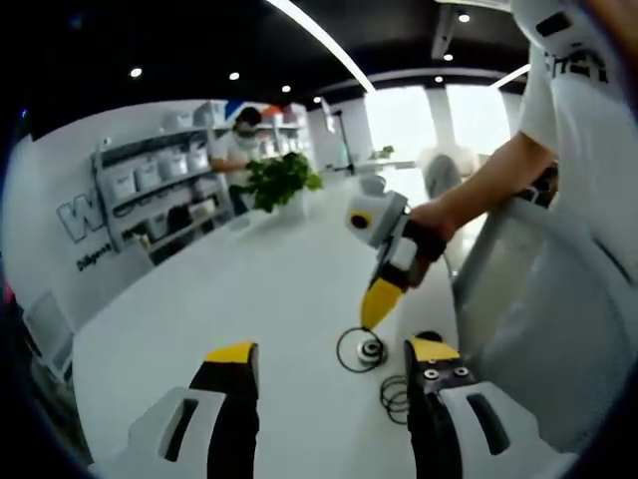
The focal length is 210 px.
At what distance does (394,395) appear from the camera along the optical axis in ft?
0.641

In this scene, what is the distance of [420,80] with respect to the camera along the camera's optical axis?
341.4 centimetres

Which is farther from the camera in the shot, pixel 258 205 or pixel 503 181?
pixel 258 205

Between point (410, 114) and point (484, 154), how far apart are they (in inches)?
76.44

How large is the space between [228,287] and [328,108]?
204.4cm

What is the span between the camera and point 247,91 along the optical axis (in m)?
2.895

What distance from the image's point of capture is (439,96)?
3420mm

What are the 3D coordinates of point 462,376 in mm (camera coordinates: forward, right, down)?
(61, 55, 53)

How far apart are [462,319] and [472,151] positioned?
5060 millimetres

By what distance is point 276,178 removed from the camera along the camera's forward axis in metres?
0.836

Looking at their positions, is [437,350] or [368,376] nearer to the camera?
[437,350]

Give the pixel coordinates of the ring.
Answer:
(358,349)

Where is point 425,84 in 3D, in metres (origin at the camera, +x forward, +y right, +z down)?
(3.414, 2.266, -3.680)

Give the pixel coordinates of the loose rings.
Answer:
[396,394]

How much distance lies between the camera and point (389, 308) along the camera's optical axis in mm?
190

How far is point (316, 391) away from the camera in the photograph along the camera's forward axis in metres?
0.224

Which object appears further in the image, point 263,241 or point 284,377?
point 263,241

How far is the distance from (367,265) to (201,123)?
264.2cm

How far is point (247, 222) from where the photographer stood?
1.087 metres
